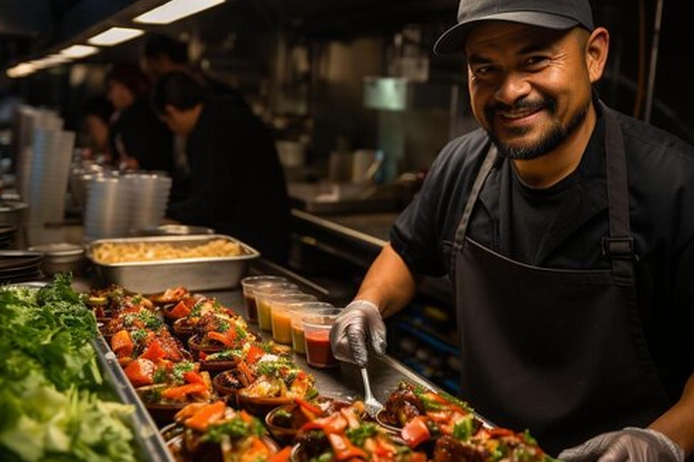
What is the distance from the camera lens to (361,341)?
237 centimetres

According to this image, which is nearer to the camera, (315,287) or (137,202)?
(315,287)

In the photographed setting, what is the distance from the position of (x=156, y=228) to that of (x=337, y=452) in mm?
2814

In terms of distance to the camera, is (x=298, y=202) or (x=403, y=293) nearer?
(x=403, y=293)

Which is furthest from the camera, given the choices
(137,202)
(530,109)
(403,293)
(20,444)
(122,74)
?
(122,74)

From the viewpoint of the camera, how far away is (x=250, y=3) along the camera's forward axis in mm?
8235

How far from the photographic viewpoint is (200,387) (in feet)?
6.51

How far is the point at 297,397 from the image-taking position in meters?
1.93

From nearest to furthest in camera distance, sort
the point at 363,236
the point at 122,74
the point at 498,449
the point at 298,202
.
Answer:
1. the point at 498,449
2. the point at 363,236
3. the point at 298,202
4. the point at 122,74

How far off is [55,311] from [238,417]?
34.2 inches

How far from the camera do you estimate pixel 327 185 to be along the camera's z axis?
732 cm

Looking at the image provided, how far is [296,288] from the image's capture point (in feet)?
10.1

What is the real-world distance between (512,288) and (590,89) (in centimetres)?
66

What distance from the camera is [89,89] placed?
12959mm

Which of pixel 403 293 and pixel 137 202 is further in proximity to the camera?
pixel 137 202

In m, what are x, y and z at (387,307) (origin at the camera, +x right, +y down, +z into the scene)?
(0.16, 0.29, 2.85)

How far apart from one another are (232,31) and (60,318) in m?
7.29

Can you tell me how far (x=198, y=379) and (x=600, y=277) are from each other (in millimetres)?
1187

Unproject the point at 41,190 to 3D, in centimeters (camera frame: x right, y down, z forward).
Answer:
(-191, -26, 469)

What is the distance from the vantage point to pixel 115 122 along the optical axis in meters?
7.86

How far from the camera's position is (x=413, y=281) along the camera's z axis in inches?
118

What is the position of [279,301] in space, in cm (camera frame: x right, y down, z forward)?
(-26, 27, 284)

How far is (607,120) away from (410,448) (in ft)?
4.09
